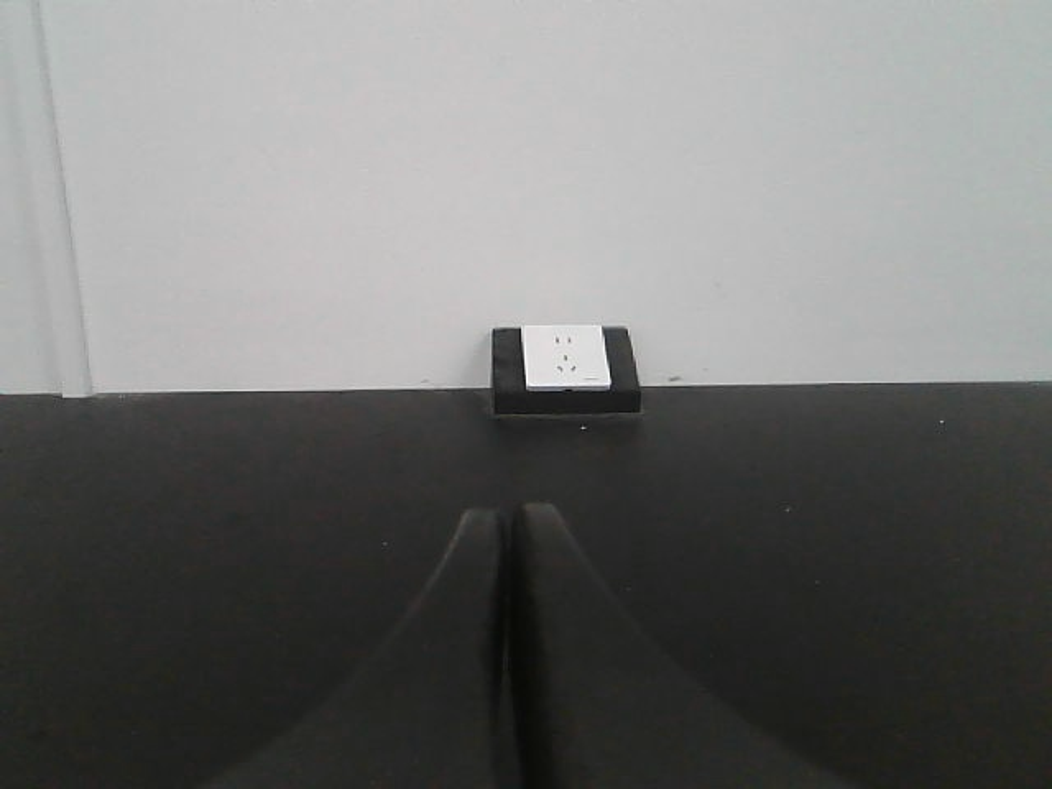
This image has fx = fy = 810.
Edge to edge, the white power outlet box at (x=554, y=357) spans 8.6 cm.
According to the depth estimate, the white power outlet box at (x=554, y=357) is 82.5 cm from the camera.
